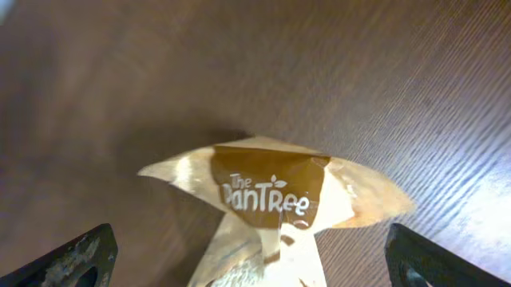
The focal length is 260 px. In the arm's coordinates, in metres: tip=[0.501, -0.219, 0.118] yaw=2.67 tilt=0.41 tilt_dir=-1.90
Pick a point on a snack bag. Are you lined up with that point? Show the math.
Snack bag: pixel (290, 191)
Going straight down, the gripper lands at: (258, 203)
Gap right in the image ≈ 0.018 m
Gap up in the image ≈ 0.007 m
Image right, in the arm's axes = (cos(yaw), sin(yaw)) = (cos(2.67), sin(2.67)) = (-0.891, 0.454)
Image up, in the arm's axes = (-sin(yaw), cos(yaw)) = (-0.454, -0.891)
Move = gap right · image right + gap up · image up = 0.018 · (-0.891, 0.454) + 0.007 · (-0.454, -0.891) = (-0.019, 0.002) m
Goal = tip + move = (0.501, -0.219) + (-0.019, 0.002) = (0.482, -0.217) m
Distance to move = √((-0.019)² + 0.002²) = 0.019 m
Lined up (within 0.02 m)? 0.019 < 0.02, so yes
